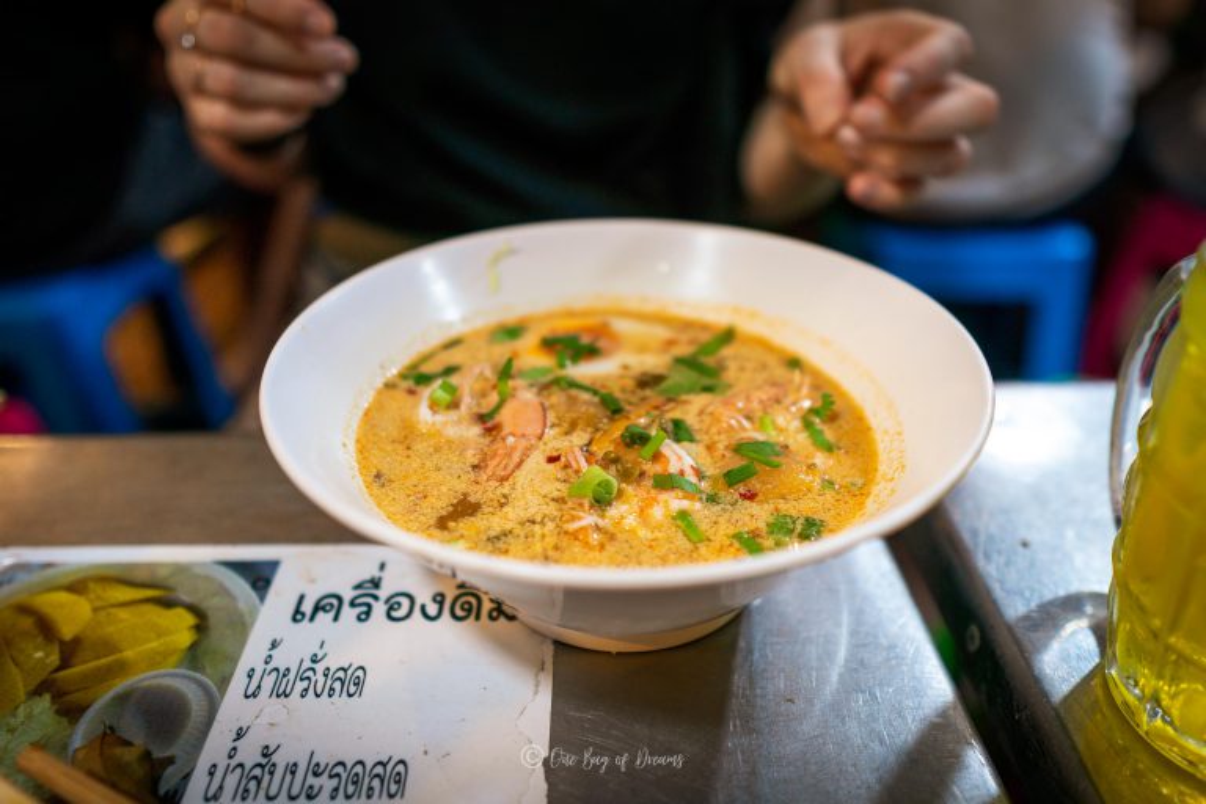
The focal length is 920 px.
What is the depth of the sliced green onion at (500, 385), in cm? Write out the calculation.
Edge pixels: (513, 357), (486, 422)
Actual size ≈ 2.6 cm
Size in pixels = √((513 − 486)² + (422 − 357)²) = 70 px
Distance from the camera = focal length × actual size ÷ size in pixels = 920 × 2.6 ÷ 70 = 34.2 cm
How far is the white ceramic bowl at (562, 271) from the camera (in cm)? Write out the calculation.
Edge pixels: (258, 404), (996, 404)
Actual size ≈ 26.0 cm
Size in pixels = 996 − 258 = 738 px
Distance from the camera = focal length × actual size ÷ size in pixels = 920 × 26.0 ÷ 738 = 32.4 cm
